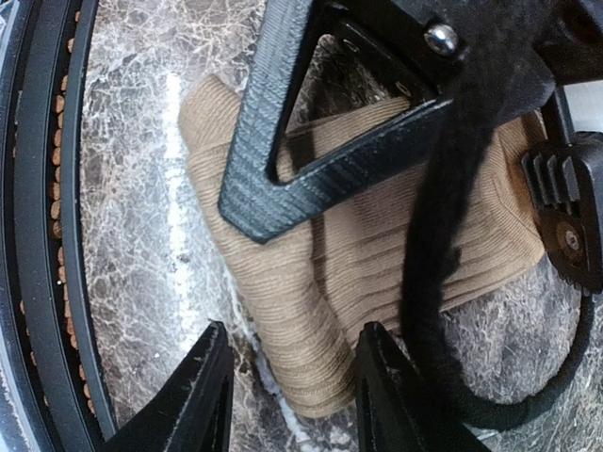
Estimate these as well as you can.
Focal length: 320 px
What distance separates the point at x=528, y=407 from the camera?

11.9 cm

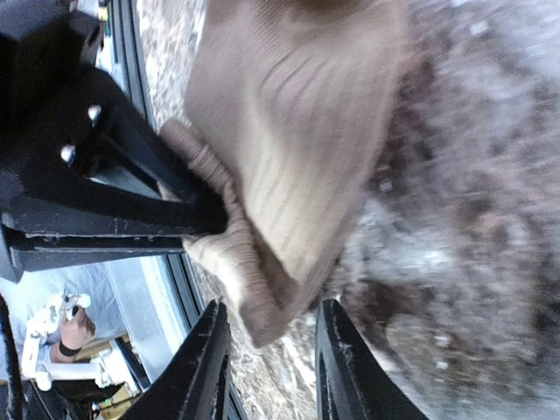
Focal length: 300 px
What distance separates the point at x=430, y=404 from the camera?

7.1 cm

